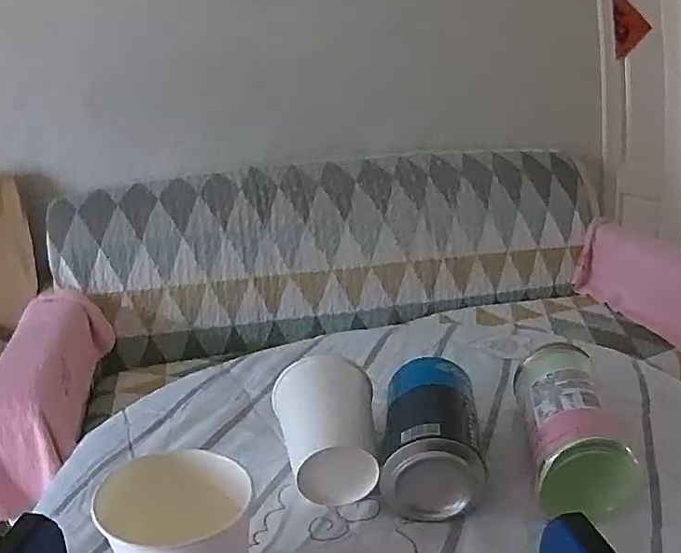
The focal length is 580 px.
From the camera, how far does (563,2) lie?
1.692 m

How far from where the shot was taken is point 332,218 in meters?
1.466

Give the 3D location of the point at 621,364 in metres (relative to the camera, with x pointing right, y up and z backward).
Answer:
(0.267, -0.075, -0.493)

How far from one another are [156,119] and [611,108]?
1519 mm

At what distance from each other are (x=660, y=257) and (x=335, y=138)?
95.2cm

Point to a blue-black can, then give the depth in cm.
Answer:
(430, 437), 31.0 cm

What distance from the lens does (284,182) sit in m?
1.483

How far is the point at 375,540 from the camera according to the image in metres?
0.305

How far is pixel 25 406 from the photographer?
77.7 cm

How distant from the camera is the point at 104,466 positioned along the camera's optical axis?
1.231 ft

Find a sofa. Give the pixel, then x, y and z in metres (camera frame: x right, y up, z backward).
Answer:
(312,240), at (-0.071, 0.092, -1.445)

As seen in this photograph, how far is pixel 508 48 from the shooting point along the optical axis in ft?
5.495

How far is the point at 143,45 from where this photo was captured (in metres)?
1.378

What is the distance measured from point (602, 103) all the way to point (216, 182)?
4.474 feet

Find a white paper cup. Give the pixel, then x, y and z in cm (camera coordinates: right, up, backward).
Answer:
[182,551], at (-6.0, -10.4, -19.6)

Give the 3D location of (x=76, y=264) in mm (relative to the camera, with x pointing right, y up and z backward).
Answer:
(-630, 42, -1283)

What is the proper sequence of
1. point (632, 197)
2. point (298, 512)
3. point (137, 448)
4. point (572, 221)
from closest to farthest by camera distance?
point (298, 512) → point (137, 448) → point (572, 221) → point (632, 197)

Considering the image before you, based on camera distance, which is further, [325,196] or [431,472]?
[325,196]

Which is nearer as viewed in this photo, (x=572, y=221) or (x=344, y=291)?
(x=344, y=291)

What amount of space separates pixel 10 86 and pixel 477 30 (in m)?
1.346

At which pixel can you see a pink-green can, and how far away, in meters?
(579,427), 0.302 meters
